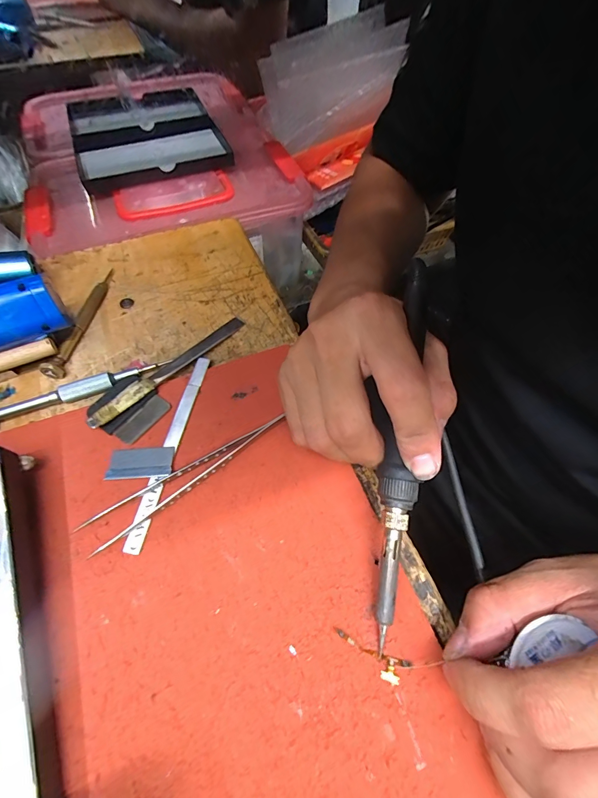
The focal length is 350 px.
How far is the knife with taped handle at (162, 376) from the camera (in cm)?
24.1
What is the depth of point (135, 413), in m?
0.220
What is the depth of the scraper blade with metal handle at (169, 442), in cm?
21.5
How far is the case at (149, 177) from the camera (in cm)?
46.1
